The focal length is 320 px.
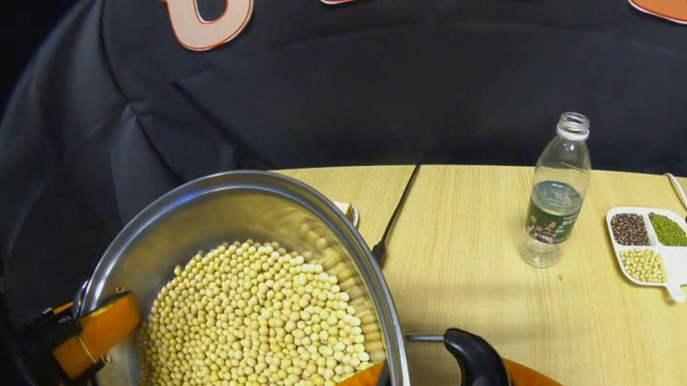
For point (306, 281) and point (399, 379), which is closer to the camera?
point (399, 379)

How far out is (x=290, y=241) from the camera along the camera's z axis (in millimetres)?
225

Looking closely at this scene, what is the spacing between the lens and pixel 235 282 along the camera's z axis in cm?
23.1

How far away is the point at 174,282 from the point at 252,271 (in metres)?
0.088

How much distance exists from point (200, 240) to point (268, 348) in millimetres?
121

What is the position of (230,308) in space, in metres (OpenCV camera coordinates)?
(-0.090, 0.091, 0.215)

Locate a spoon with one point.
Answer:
(684, 204)

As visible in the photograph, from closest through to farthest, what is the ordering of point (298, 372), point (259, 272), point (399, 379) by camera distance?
point (399, 379) < point (298, 372) < point (259, 272)

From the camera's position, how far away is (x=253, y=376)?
0.557ft

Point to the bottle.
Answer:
[556, 192]

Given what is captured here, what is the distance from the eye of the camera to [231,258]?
0.248 m

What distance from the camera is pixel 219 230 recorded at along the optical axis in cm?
24.9

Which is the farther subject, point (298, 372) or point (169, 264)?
point (169, 264)

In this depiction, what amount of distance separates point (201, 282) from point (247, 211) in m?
0.084

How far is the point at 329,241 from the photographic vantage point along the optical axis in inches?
7.29

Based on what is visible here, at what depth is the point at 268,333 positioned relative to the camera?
0.633ft

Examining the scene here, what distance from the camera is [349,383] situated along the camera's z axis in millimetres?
109

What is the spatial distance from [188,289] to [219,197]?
0.096 m

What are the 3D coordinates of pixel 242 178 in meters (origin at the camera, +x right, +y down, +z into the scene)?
(-0.070, -0.013, 0.213)
